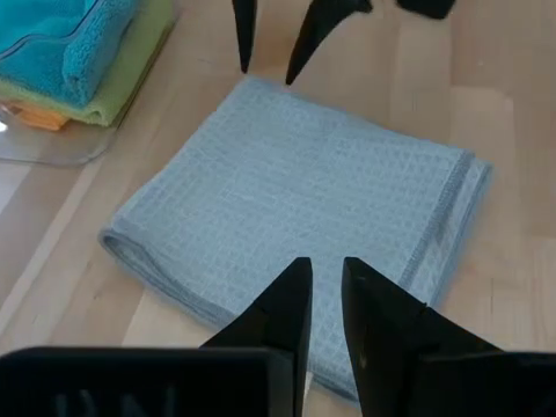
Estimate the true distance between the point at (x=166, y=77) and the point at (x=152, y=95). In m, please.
Approximately 0.025 m.

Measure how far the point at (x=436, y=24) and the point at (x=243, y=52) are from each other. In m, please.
Approximately 0.200 m.

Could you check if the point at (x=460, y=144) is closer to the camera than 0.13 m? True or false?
False.

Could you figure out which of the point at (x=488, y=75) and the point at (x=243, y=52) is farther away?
The point at (x=488, y=75).

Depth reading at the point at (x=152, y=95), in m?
Approximately 0.346 m.

